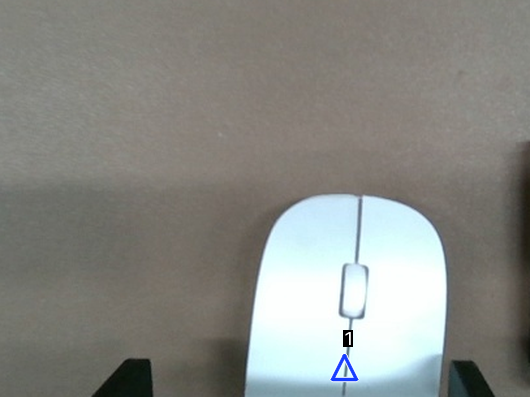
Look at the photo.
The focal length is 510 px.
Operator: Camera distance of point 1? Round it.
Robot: Around 0.14 m
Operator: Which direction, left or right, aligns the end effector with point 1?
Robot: Right
